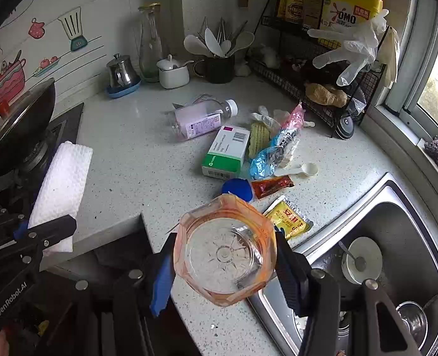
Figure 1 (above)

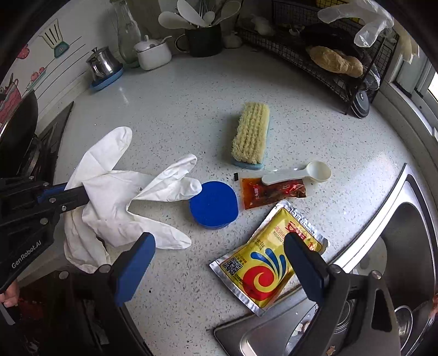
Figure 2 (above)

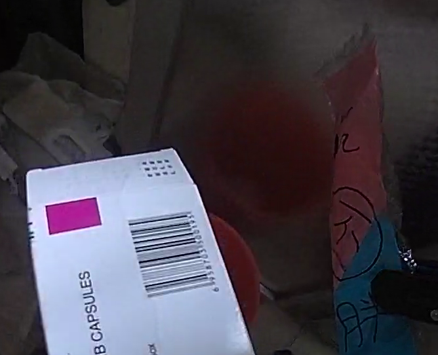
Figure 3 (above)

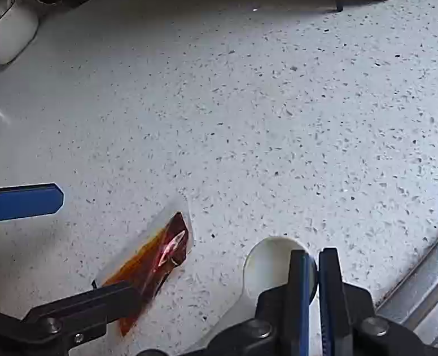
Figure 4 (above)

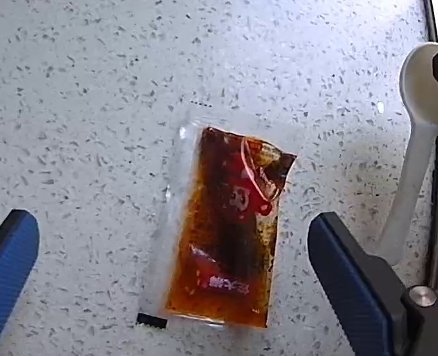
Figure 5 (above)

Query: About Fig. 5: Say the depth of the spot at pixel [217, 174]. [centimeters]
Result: 14.1
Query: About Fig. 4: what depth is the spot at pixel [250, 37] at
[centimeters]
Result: 23.4
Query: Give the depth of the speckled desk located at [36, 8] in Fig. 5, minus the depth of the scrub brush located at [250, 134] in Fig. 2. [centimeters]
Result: -2.9
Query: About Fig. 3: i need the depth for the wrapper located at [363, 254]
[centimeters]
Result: 15.7
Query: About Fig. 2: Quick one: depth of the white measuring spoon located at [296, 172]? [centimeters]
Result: 16.8
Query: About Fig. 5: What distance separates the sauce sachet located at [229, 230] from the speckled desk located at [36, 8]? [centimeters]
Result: 12.2
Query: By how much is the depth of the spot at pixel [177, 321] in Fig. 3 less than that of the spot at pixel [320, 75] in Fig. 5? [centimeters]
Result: 5.7
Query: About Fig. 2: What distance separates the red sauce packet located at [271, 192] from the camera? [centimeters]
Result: 16.3
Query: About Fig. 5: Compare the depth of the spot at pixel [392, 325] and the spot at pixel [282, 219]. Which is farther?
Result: spot at pixel [282, 219]
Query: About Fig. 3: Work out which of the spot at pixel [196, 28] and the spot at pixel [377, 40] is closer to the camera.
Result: spot at pixel [377, 40]
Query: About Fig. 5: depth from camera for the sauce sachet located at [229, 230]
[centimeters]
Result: 13.8
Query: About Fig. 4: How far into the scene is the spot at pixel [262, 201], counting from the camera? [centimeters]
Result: 17.8
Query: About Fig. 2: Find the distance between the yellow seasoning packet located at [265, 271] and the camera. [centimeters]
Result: 13.2
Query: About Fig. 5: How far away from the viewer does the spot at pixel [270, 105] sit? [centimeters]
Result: 15.4
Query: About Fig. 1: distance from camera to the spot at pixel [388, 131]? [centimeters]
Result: 33.8
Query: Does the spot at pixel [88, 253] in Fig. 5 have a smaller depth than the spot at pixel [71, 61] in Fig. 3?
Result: Yes.
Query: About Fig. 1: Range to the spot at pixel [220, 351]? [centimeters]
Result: 16.2
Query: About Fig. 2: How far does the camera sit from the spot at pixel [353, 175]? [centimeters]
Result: 16.9
